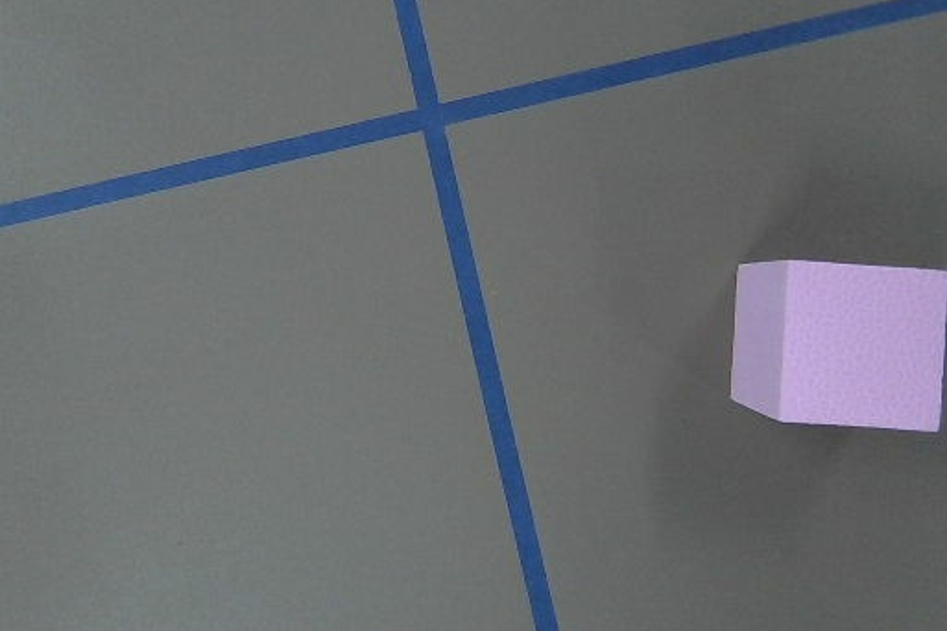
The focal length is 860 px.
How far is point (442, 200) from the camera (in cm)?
38.5
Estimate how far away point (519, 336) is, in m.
0.385
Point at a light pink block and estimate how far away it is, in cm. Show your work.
Pixel: (842, 345)
Opposite edges: (733, 338), (945, 351)
Size in the image = √((945 - 733)² + (351 - 338)²) = 212 px
Real size ≈ 8.1 cm
Depth = focal length · real size / size in the image = 860 · 8.1 / 212 = 32.9 cm
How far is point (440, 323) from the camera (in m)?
0.386
